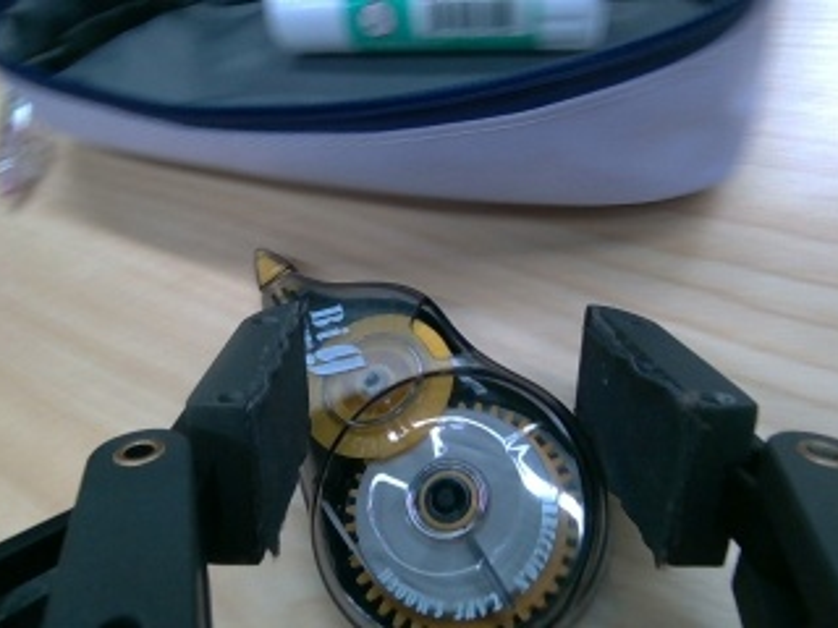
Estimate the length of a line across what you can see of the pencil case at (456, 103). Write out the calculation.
Physical span ≈ 17.9 cm
Opposite edges: (32, 103), (752, 103)
Apparent span = 752 - 32 = 720 px
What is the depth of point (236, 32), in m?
0.203
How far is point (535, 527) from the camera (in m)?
0.082
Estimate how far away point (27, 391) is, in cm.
14.6
